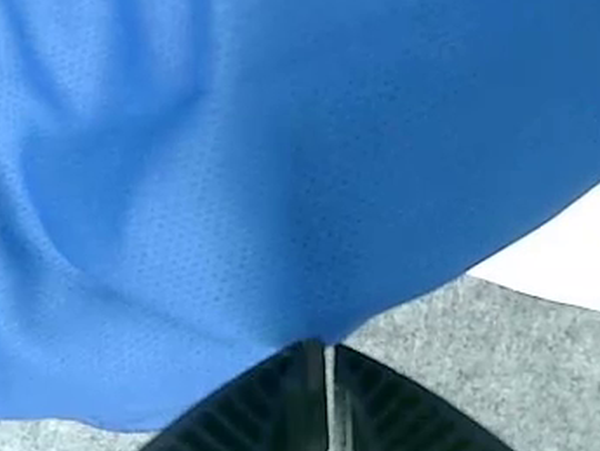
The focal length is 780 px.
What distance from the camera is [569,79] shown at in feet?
0.395

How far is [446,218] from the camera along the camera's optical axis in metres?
0.121

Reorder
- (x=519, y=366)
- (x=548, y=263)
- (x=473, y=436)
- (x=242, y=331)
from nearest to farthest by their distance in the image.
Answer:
(x=473, y=436) → (x=242, y=331) → (x=548, y=263) → (x=519, y=366)

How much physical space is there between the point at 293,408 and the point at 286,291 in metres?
0.018

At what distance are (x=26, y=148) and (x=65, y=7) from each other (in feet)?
0.108

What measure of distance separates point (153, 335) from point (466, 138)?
0.210ft

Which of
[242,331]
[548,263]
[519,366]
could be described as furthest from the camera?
[519,366]

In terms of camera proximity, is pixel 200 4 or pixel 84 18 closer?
pixel 200 4

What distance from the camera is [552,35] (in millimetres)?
116

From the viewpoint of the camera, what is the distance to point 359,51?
0.355 ft

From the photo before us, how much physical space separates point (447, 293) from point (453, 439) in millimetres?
107

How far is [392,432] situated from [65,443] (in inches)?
6.13

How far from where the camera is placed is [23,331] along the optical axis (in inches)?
6.07

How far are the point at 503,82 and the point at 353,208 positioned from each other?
29 millimetres

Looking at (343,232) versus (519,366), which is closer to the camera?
(343,232)

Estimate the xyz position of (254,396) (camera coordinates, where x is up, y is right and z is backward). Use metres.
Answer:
(-0.024, -0.006, -0.113)

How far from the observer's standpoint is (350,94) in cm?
11.0

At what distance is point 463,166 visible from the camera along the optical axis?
118mm

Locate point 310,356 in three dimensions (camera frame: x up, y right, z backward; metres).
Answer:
(-0.020, 0.002, -0.122)

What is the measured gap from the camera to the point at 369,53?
10.8 centimetres

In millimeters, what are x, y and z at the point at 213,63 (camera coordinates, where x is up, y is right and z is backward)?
(22, -12, -109)

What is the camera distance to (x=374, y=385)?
0.387 ft
